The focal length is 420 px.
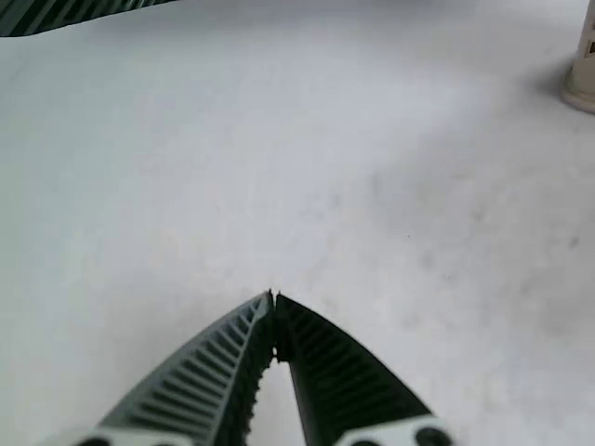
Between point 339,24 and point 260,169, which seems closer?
point 260,169

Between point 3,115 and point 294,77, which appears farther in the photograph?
point 3,115

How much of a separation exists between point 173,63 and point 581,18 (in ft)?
1.00

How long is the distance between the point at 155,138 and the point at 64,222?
0.09 m

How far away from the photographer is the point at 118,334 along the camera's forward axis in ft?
0.75

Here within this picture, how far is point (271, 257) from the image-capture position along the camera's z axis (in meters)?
0.23

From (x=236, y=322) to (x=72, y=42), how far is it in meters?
0.44

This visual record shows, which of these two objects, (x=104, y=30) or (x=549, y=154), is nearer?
(x=549, y=154)

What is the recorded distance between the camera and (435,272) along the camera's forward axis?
20.2cm

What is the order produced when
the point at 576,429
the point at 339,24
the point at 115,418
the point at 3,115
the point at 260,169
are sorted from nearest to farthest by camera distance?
the point at 115,418, the point at 576,429, the point at 260,169, the point at 339,24, the point at 3,115

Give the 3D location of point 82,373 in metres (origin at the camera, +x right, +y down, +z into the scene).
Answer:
(-0.114, 0.079, 0.222)

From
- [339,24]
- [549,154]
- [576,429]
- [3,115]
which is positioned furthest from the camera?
[3,115]

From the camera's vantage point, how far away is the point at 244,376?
0.316ft

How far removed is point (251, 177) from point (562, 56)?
0.20 meters

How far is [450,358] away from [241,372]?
0.12 meters

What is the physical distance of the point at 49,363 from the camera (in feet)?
0.76

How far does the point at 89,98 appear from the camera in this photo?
0.37m

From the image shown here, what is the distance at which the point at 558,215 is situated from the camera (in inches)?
7.94

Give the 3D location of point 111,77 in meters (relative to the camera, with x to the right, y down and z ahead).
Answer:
(-0.167, -0.131, 0.376)

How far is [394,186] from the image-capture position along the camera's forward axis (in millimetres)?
235

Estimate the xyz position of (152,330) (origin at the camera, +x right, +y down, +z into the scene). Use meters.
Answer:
(-0.078, 0.057, 0.225)

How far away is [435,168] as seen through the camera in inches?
9.21

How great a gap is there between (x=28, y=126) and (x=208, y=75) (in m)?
0.17
